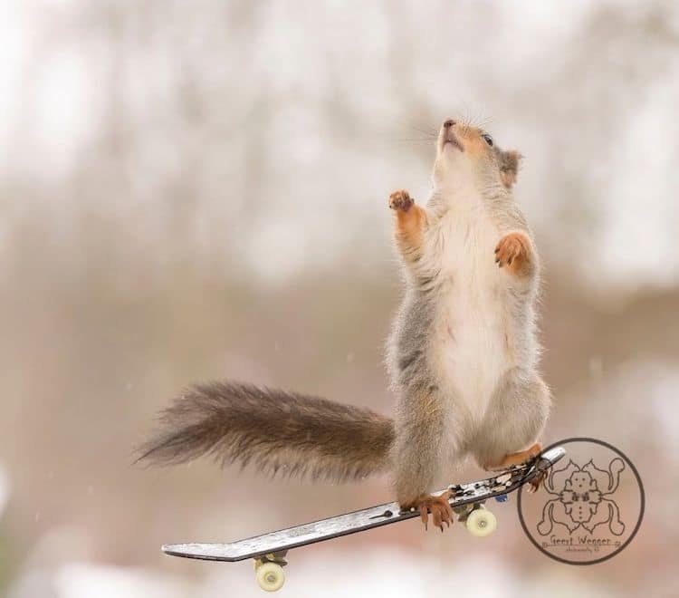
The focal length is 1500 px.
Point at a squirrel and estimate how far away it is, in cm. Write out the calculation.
Pixel: (425, 354)
Opposite edges: (273, 474), (530, 235)
Size in the image = sqrt((530 - 273)**2 + (474 - 235)**2) = 351 px
Actual size ~ 21.6 cm
Distance from the camera = focal length * actual size / size in the image = 1500 * 21.6 / 351 = 92.3 cm
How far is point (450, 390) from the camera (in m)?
0.909
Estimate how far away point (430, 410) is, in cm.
90.5
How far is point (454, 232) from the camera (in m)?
0.915
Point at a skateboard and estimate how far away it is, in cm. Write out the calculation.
Pixel: (368, 520)
Opposite edges: (165, 553), (564, 452)
Size in the image = sqrt((564 - 165)**2 + (553 - 452)**2) = 412 px
Actual size ~ 25.4 cm
Distance from the camera = focal length * actual size / size in the image = 1500 * 25.4 / 412 = 92.5 cm
